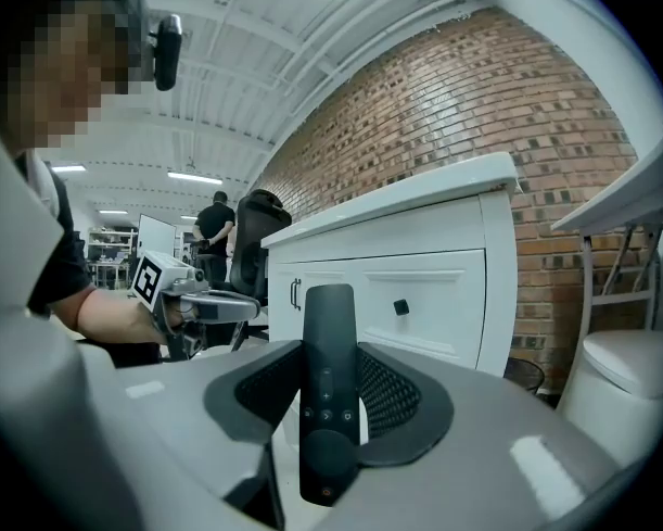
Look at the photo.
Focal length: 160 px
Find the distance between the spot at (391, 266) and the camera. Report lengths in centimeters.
34.0 centimeters
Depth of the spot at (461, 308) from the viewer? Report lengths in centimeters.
23.3 centimeters
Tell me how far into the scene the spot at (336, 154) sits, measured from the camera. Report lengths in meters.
1.135 meters
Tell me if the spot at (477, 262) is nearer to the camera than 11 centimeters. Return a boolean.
False
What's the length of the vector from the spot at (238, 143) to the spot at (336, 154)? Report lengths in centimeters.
216.9 centimeters
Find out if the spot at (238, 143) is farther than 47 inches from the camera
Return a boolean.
True
